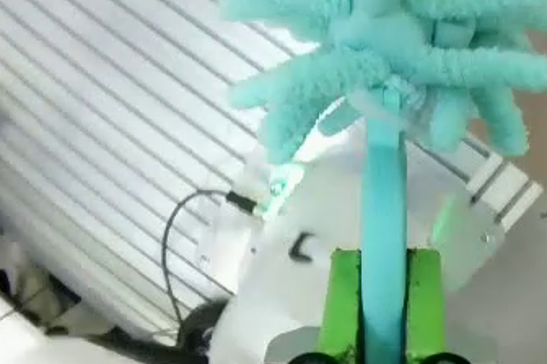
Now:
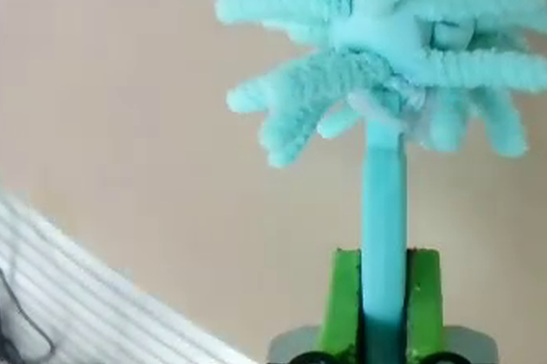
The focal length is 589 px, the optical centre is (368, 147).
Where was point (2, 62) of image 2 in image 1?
out of view
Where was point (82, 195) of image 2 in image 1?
out of view
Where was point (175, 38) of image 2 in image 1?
out of view
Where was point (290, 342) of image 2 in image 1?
on the gripper
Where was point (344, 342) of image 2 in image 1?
on the gripper
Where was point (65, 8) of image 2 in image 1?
out of view
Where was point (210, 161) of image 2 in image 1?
out of view
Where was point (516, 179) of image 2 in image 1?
out of view
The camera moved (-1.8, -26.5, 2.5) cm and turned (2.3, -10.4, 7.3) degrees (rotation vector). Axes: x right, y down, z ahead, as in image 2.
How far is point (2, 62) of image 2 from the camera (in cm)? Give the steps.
Match in image 1: out of view, so can't triangulate
Depth by eye ≈ 35.2 cm
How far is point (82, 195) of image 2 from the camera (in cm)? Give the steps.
Match in image 1: out of view, so can't triangulate
Depth by eye ≈ 36.6 cm
